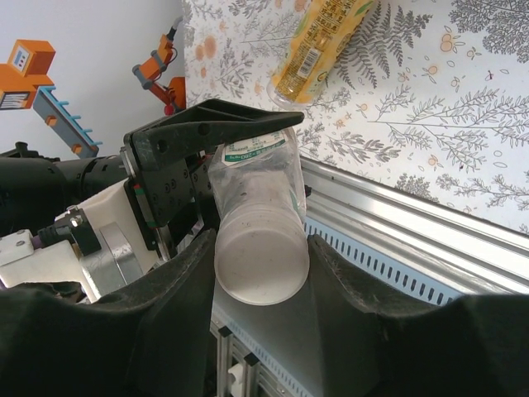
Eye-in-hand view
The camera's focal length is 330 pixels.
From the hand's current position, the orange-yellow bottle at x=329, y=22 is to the right.
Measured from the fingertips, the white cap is two centimetres away.
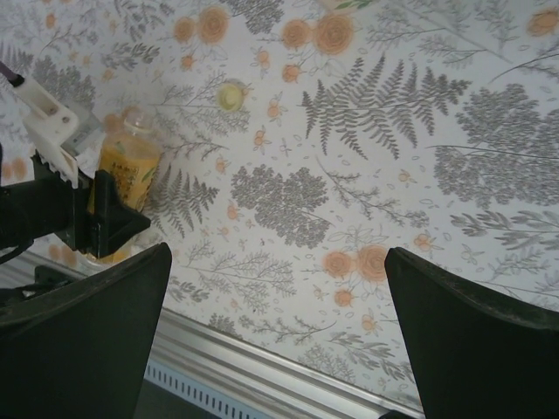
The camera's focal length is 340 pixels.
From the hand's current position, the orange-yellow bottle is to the left.
